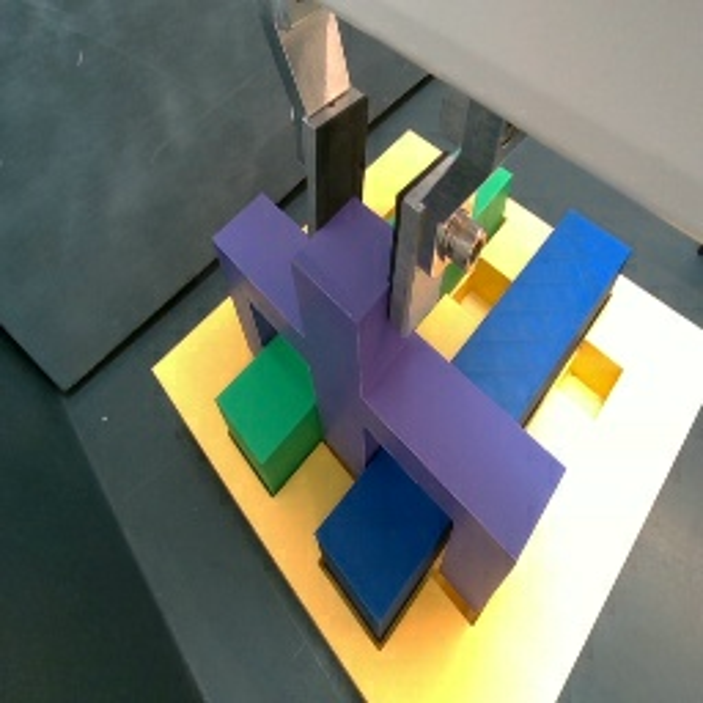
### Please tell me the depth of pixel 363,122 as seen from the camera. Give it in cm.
About 13.9 cm.

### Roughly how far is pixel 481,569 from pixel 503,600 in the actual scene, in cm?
About 4.3 cm.

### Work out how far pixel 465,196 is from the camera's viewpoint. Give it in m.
About 0.103 m.

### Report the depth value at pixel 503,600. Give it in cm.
About 18.6 cm.

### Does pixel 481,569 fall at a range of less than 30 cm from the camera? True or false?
True.

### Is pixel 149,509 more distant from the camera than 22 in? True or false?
False.

